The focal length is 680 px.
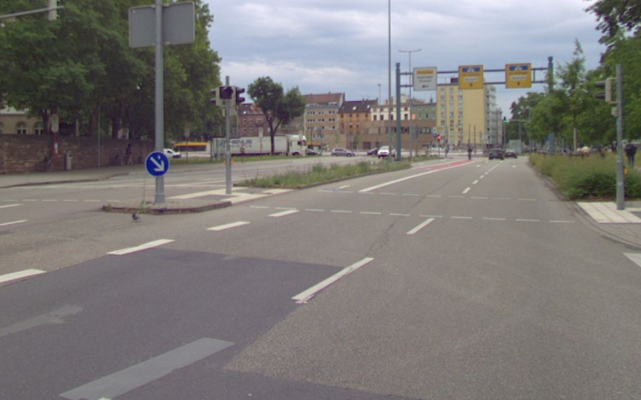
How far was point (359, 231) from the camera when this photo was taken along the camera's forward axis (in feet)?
38.9

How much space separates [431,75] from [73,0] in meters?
26.5

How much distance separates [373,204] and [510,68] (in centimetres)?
3639

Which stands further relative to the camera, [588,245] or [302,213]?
[302,213]

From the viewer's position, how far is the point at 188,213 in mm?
14009

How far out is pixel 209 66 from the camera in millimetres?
51791

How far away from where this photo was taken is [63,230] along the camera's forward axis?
10.7 meters

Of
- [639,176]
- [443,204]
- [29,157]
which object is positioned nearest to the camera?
[443,204]

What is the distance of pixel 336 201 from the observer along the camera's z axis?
18.0m

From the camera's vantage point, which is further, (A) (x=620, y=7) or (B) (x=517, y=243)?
(A) (x=620, y=7)

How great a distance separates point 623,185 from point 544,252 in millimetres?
8422

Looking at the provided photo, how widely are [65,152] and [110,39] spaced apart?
310 inches

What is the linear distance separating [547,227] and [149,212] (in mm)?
7896

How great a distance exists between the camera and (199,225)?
472 inches

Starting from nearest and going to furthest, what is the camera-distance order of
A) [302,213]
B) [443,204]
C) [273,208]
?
1. [302,213]
2. [273,208]
3. [443,204]

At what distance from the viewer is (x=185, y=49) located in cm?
5405

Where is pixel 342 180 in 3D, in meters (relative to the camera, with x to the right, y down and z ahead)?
(0.82, -0.74, 26.91)

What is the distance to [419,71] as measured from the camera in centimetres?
5160

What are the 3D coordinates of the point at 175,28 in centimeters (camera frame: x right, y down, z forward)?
(-347, -396, 1562)

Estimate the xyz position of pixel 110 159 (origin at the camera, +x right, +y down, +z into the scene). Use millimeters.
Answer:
(-16842, -3069, 52777)

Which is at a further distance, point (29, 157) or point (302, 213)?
point (29, 157)

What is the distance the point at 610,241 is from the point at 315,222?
194 inches

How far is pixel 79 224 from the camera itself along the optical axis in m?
11.5
